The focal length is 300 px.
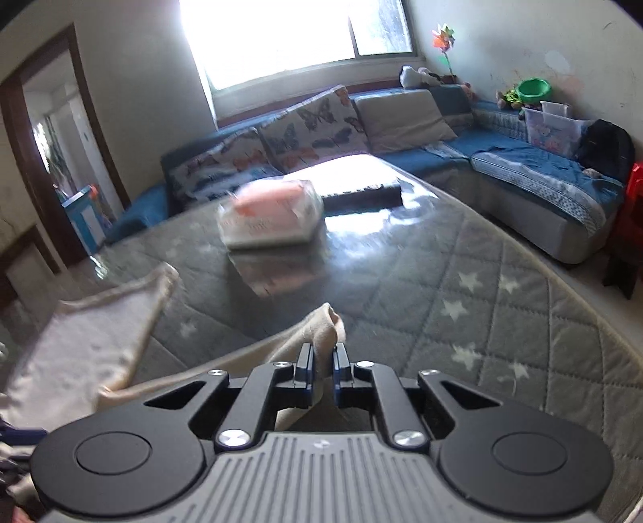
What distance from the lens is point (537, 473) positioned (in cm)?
3.6

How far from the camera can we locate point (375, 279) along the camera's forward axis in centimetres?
27.7

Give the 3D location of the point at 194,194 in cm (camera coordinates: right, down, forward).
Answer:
(-72.0, -47.7, 154.0)

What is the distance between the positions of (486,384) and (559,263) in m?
1.41

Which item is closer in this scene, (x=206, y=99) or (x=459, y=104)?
(x=206, y=99)

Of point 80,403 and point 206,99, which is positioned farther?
point 206,99

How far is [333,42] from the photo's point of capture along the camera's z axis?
219.4cm

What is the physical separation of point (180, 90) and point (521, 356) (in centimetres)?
217.7

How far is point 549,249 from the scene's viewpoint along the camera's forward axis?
1.11 meters

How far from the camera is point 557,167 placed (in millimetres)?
1086

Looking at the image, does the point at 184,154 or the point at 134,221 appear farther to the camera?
the point at 184,154

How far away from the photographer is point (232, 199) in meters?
0.36

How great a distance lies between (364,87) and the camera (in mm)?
2111

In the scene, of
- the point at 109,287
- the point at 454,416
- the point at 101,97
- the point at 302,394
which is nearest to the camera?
the point at 454,416

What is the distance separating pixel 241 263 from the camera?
1.169 feet

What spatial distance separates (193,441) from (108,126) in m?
2.29

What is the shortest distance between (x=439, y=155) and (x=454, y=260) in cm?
149.4

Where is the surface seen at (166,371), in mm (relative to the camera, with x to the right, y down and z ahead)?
(-143, 85, 238)

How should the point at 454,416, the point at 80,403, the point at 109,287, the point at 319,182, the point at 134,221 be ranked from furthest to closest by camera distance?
1. the point at 134,221
2. the point at 319,182
3. the point at 109,287
4. the point at 80,403
5. the point at 454,416

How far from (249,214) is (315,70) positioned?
2555mm

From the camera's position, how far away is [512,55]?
53.32 inches

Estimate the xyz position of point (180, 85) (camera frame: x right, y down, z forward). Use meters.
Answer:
(-0.937, -1.278, 1.516)

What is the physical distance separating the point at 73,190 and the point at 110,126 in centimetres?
231.1
